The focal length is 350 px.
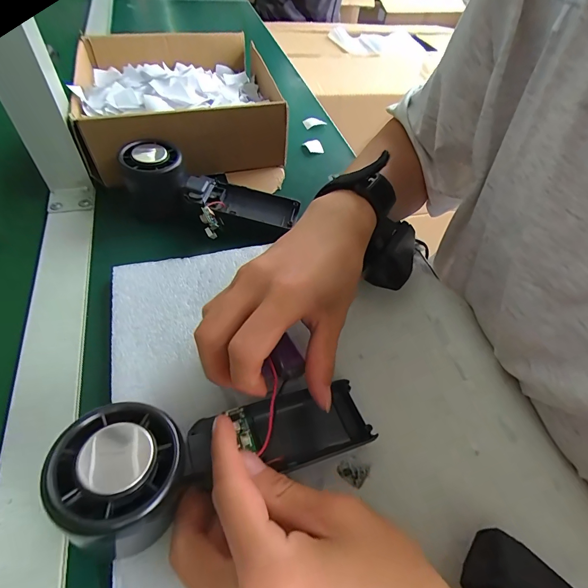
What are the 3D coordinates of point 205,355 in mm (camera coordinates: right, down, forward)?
(-48, 34, 193)

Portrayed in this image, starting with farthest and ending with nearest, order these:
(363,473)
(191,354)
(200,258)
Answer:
(200,258)
(191,354)
(363,473)

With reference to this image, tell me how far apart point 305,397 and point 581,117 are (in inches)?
8.20

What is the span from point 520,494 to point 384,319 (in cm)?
13.5

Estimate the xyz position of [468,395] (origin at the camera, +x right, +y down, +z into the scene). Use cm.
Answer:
(12.0, 7.0, 24.3)

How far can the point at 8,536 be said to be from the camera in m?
0.188

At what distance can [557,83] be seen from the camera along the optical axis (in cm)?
18.9

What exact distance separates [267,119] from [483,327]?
0.925 feet

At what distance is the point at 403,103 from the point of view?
1.141 ft

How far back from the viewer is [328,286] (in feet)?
0.668

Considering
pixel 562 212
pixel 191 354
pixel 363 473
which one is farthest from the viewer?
pixel 191 354

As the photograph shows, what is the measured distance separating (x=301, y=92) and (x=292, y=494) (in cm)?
117.2

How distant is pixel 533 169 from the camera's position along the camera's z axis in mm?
204

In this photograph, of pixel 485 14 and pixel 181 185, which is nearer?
pixel 485 14

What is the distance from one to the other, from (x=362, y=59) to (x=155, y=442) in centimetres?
102.7

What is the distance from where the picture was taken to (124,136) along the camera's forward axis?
33.2 centimetres

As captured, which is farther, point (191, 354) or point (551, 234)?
point (191, 354)

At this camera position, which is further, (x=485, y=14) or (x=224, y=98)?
(x=224, y=98)

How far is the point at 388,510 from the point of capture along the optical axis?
20.3 cm

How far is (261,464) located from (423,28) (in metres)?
1.290

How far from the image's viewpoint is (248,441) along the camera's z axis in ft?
0.636

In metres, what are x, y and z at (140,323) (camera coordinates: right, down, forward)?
(-0.113, 0.022, 0.259)

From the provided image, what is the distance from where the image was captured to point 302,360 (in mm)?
214
